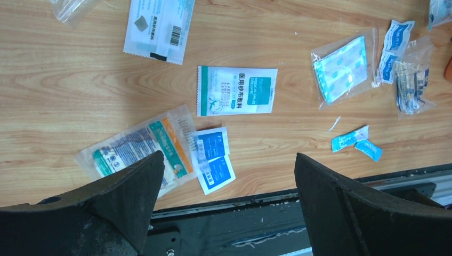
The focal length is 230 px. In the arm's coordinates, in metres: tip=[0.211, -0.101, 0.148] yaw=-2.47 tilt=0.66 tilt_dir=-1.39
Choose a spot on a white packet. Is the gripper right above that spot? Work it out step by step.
White packet: pixel (236, 89)
Going straight down, the gripper lands at: (187, 110)
Gap right in the image ≈ 0.061 m
Gap up in the image ≈ 0.022 m
Image right, in the arm's axes = (cos(yaw), sin(yaw)) = (cos(-2.47), sin(-2.47)) = (-0.783, -0.622)
Image up, in the arm's axes = (-sin(yaw), cos(yaw)) = (0.622, -0.783)
Move = gap right × image right + gap up × image up = 0.061 × (-0.783, -0.622) + 0.022 × (0.622, -0.783) = (-0.034, -0.055) m
New position = tip + move = (0.211, -0.101) + (-0.034, -0.055) = (0.177, -0.156) m
Length of the move = √((-0.034)² + (-0.055)²) = 0.065 m
Lined up (within 0.02 m)? 0.065 ≥ 0.02, so no
